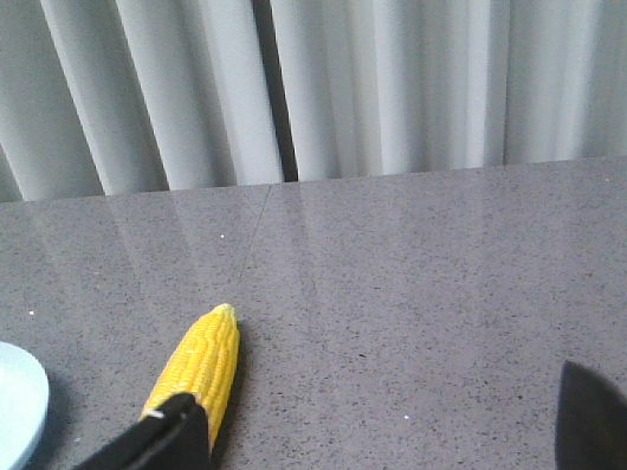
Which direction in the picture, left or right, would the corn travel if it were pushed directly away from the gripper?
Left

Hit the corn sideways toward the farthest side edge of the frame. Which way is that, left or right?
Right

